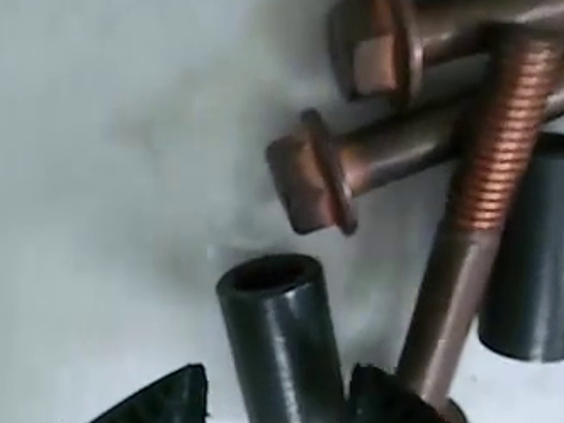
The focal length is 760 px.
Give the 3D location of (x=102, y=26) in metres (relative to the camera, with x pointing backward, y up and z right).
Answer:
(-0.126, 0.030, -0.029)

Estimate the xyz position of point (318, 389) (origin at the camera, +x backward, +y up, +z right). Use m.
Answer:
(-0.129, -0.030, 0.006)

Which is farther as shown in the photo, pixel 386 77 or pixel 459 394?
pixel 459 394

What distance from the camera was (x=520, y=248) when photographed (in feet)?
0.408

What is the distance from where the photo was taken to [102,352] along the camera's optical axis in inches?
5.53

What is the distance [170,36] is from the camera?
12.7cm

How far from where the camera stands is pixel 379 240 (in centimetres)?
13.8

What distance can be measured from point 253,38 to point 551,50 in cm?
4.6

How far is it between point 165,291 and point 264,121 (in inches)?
1.39

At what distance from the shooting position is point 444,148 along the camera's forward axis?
12.3cm

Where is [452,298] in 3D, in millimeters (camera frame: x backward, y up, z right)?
(-124, -14, 28)

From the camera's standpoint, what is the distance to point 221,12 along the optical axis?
0.127 m

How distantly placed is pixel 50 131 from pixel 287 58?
1.64 inches

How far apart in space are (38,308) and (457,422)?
7.9 centimetres

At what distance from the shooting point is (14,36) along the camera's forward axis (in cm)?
12.6

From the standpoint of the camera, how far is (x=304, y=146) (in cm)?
12.2

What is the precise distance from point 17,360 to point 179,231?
0.131 ft

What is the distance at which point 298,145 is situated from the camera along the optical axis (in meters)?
0.122

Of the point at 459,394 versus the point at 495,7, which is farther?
the point at 459,394

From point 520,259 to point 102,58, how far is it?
2.96 inches
